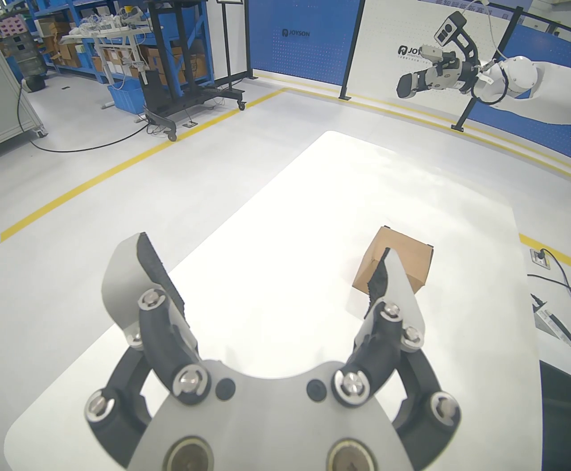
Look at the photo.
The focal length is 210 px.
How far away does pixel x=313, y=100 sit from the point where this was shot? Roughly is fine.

2.7 metres.

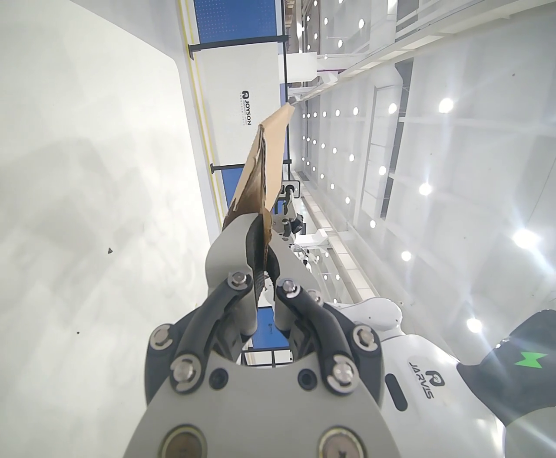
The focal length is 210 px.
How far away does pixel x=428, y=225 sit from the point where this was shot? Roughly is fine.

4.3 metres.

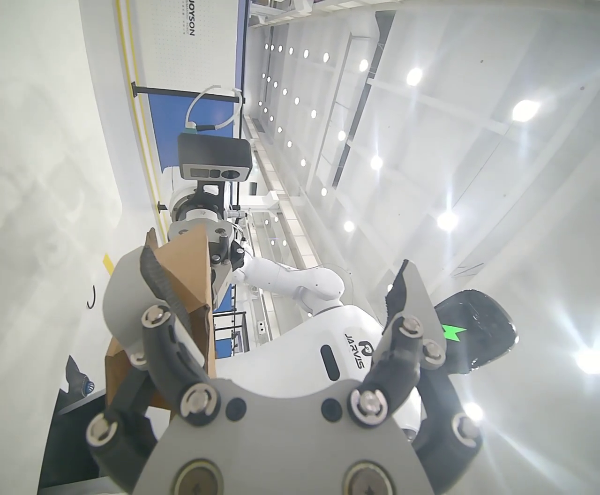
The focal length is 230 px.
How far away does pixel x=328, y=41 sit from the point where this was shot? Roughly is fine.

5.4 metres.

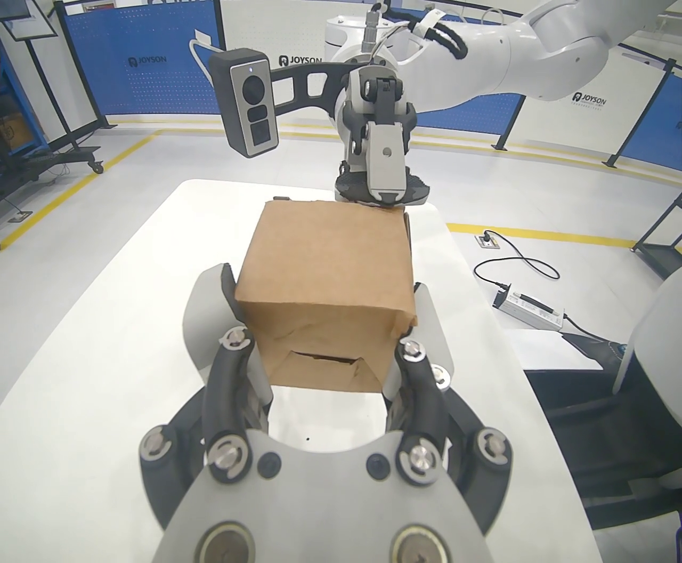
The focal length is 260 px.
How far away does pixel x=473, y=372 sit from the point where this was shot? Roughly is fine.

0.3 metres.

